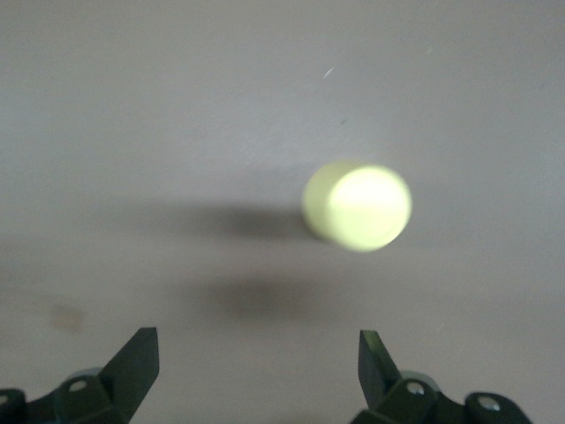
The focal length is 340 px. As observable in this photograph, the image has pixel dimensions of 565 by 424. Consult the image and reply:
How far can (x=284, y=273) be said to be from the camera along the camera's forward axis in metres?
0.314

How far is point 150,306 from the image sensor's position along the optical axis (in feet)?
1.029

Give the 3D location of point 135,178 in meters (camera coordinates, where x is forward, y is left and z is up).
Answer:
(0.301, 0.132, 0.031)

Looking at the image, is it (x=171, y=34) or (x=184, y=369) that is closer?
(x=171, y=34)

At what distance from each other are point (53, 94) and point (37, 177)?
0.073 meters

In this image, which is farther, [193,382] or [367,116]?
[193,382]

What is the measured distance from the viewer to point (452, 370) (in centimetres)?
32.9

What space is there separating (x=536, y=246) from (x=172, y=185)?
34.2 cm

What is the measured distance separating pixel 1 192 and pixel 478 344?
0.462m

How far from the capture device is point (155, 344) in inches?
5.87

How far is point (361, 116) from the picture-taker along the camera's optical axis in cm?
30.1

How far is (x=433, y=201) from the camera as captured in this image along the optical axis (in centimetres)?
31.1

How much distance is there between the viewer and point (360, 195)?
22.6 cm

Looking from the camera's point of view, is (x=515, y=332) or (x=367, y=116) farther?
(x=515, y=332)

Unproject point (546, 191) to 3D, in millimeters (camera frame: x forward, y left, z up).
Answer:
(313, -242, 21)

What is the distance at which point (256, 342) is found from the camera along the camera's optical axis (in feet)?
1.051

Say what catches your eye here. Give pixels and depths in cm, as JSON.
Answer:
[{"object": "yellow cup", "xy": [358, 206], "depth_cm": 22.7}]

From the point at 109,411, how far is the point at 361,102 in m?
0.283
